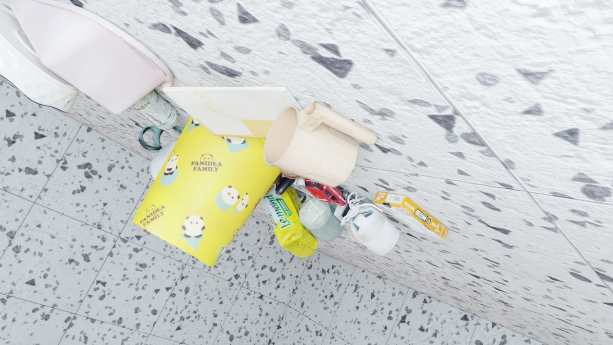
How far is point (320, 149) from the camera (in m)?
0.547
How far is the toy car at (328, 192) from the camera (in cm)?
94.5
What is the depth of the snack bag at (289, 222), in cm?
112.8
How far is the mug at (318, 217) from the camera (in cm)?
106.0
